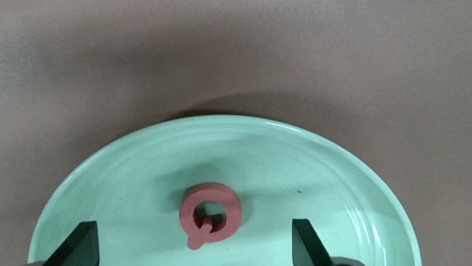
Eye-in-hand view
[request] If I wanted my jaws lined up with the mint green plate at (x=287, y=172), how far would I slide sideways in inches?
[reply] right by 1.9 in
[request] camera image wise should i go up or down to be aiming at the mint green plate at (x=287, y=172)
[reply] up
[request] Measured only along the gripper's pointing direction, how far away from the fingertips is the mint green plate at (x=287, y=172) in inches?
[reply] ~0.3 in
